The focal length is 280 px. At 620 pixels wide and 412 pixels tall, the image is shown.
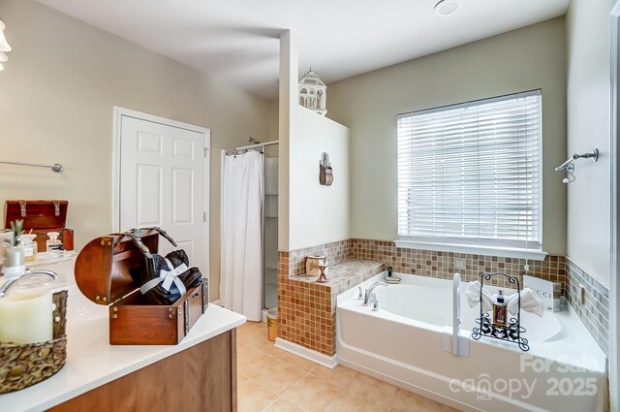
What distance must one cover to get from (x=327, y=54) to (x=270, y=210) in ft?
5.70

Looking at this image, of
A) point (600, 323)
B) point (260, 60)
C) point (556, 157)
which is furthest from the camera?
point (260, 60)

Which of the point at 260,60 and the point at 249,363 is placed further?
the point at 260,60

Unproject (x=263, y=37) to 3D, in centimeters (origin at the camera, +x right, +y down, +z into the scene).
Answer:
(-42, -153, 253)

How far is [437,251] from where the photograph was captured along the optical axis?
2762 mm

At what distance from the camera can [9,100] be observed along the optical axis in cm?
188

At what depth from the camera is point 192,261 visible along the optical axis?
3.06 metres

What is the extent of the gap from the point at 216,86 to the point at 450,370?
11.5 ft

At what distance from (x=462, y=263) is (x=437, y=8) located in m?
2.16

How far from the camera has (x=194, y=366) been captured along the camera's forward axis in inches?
34.6

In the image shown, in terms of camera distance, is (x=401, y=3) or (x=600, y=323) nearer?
(x=600, y=323)

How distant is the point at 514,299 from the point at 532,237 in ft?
2.99

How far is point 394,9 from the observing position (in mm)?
2156

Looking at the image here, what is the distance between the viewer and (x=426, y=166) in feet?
9.33

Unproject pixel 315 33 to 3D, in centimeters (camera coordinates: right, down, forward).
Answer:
(5, -153, 247)

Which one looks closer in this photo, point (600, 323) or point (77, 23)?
point (600, 323)

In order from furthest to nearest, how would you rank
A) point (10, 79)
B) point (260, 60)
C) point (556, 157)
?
point (260, 60) > point (556, 157) > point (10, 79)

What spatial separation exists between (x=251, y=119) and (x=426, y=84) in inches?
85.0

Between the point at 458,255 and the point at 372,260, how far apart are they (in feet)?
2.88

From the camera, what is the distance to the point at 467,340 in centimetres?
174

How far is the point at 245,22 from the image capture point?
7.61 ft

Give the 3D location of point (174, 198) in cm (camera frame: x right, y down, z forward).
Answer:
(-140, -8, 288)

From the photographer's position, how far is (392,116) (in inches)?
120
